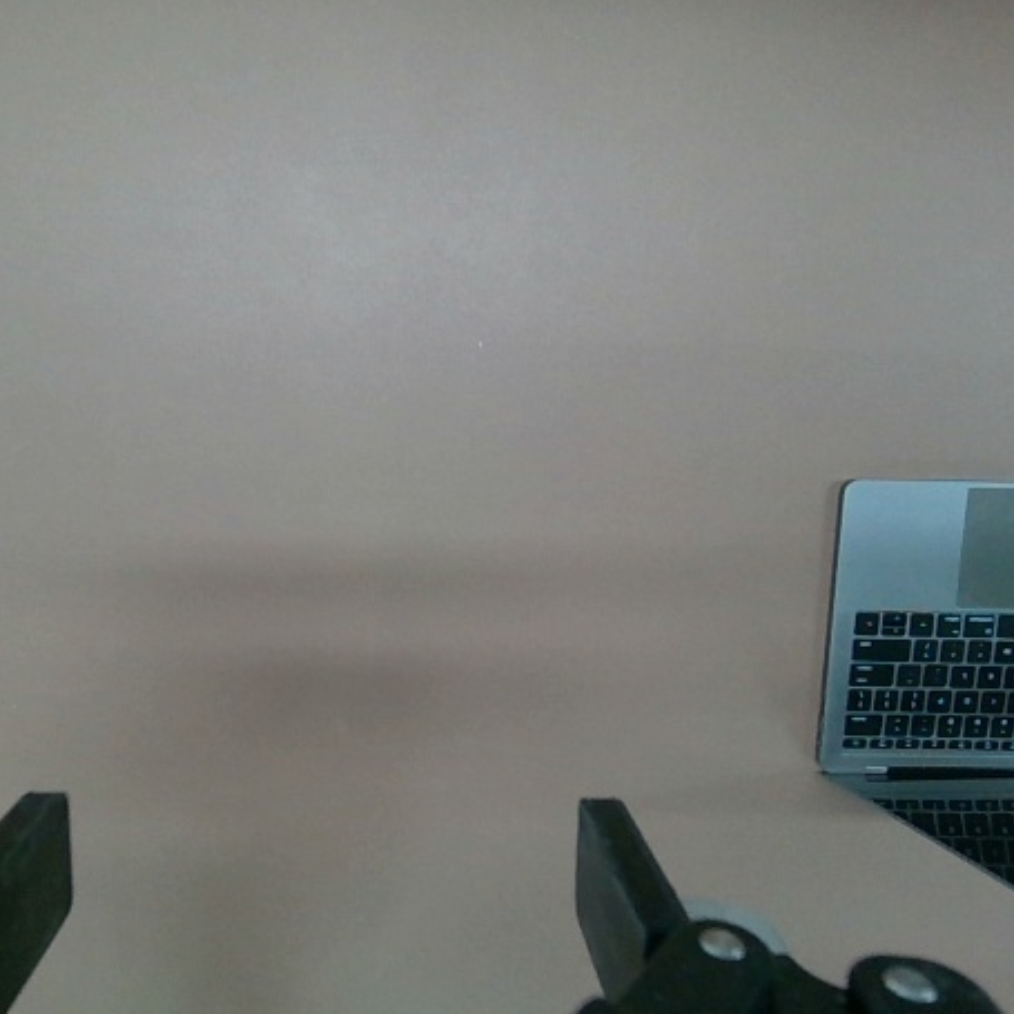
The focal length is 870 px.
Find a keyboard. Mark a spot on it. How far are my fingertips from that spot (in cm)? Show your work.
Where the fingertips would meet: pixel (327, 815), depth ≈ 16.4 cm
Keyboard: pixel (941, 680), depth ≈ 60.0 cm
Forward = object depth - fingertip depth = 60.0 - 16.4 = 43.6 cm
Right of the fingertips ≈ 40.3 cm
Down from the fingertips ≈ 7.2 cm
Straight-line distance = √(forward² + right² + down²) = √(43.6² + 40.3² + 7.2²) = 59.8 cm
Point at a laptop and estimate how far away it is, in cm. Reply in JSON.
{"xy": [957, 640], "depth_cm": 59.6}
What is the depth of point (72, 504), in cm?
59.0
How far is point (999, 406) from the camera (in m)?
0.580
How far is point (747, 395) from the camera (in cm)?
57.9
